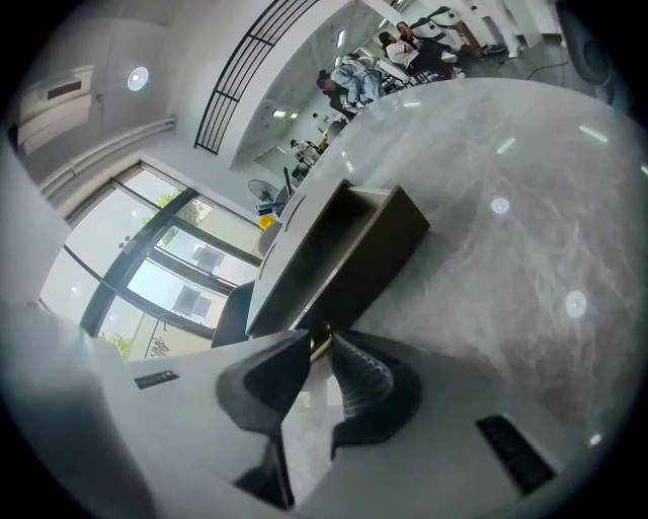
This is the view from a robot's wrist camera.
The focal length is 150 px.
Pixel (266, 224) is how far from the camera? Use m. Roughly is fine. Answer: About 3.1 metres.
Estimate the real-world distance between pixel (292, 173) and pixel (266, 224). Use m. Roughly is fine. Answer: About 2.8 metres.
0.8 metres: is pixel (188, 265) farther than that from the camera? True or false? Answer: True.
